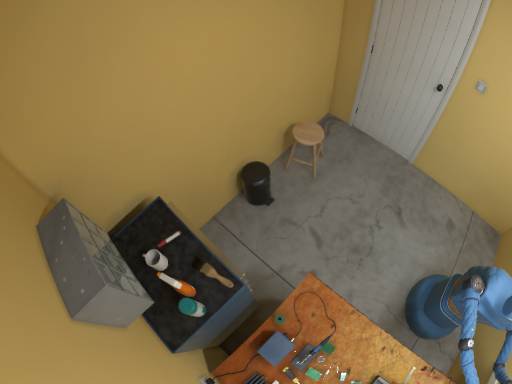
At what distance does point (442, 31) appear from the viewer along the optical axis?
130.6 centimetres

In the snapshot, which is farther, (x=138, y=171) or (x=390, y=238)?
(x=390, y=238)

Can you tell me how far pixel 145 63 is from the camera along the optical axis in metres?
0.978

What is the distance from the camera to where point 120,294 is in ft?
2.007

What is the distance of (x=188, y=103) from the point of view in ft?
4.366

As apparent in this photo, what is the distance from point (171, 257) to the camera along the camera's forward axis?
1.135 m

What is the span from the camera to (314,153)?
2.223 m

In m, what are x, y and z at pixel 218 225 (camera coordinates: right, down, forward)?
(-0.342, 0.305, 2.263)

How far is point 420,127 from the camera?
6.890 ft

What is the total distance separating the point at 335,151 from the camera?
2.621 m

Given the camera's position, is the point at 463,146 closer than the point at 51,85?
No

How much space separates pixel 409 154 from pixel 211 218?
222.7cm

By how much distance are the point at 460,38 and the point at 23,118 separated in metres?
2.711

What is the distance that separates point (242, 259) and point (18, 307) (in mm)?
1828

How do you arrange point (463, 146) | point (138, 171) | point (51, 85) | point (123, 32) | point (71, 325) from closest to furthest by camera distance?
point (71, 325), point (51, 85), point (123, 32), point (138, 171), point (463, 146)

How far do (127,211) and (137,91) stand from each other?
0.760 metres

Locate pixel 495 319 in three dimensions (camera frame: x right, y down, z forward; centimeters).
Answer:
(132.1, 70.3, 80.4)

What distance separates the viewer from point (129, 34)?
825mm

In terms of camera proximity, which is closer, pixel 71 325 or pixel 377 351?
pixel 71 325

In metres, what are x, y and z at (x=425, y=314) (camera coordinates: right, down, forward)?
(1.322, 0.955, 1.489)

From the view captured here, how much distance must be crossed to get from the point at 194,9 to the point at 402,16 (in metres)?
1.690

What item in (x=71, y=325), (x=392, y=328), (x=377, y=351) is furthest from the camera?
(x=392, y=328)

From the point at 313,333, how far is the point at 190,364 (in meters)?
0.609
